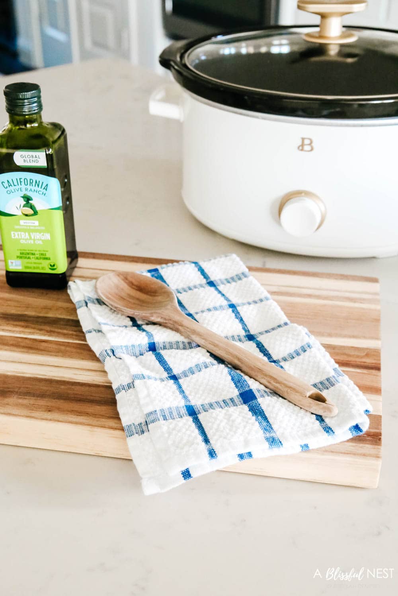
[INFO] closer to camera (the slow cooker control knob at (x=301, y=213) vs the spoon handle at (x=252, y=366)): The spoon handle.
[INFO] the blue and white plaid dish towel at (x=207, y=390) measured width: 290 millimeters.
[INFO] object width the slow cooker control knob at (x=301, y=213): 55 millimeters.
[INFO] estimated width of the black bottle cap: 34 millimeters.
